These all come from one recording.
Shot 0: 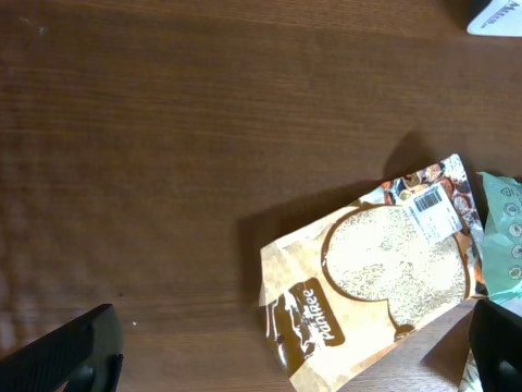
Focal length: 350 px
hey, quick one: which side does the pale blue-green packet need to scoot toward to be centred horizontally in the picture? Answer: left
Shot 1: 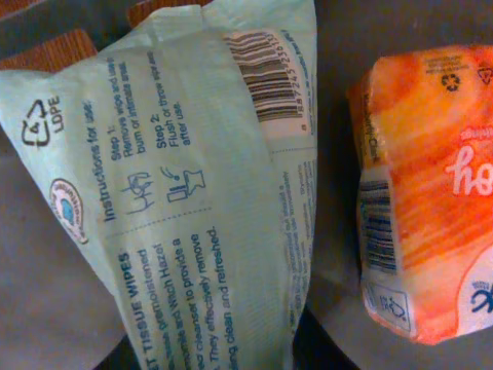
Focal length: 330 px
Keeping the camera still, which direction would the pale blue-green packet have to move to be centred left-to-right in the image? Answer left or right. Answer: right
